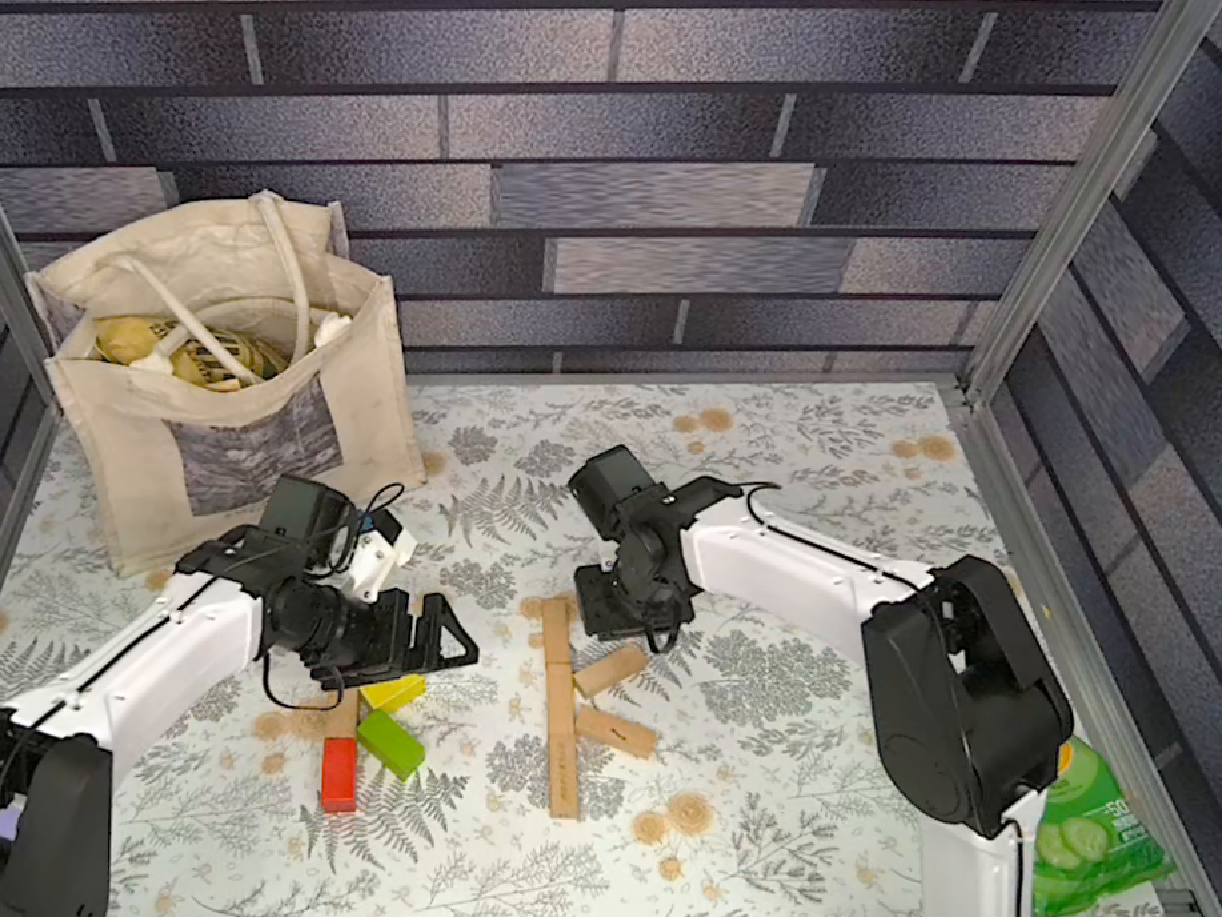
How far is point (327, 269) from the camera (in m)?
0.940
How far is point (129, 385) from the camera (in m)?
0.850
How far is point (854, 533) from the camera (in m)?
1.093
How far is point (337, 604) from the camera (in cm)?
76.8
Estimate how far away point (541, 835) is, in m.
0.879
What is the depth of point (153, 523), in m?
1.005
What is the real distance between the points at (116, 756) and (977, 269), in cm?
109.6
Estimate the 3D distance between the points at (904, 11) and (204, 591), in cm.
83.4
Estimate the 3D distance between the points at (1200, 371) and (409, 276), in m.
0.808
